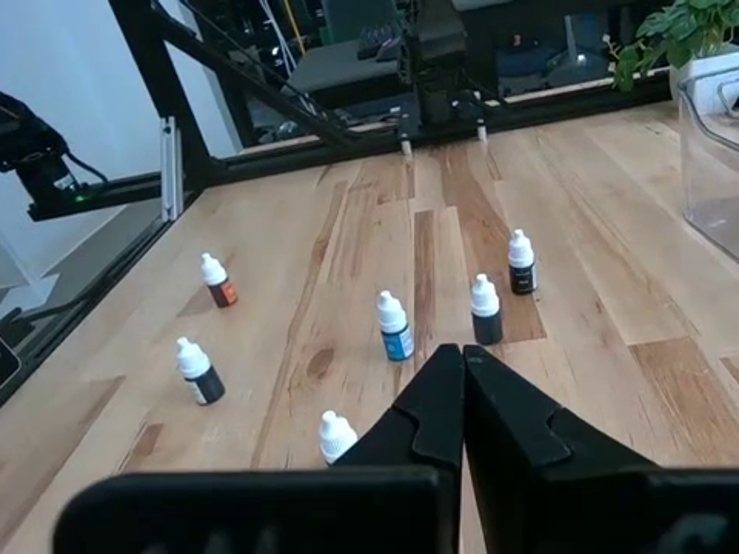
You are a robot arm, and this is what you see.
- Which is closer to where the photo was taken from, point [647, 427] or point [550, 56]?
- Looks like point [647, 427].
- Which is closer to where the photo was taken from, point [593, 353] or point [177, 325]?
- Looks like point [593, 353].
- Which is closer to where the photo was taken from, point [94, 153] or point [111, 322]?
- Looks like point [111, 322].
- Say the depth of point [42, 273]. [centimeters]
- Looks like 263.6cm.
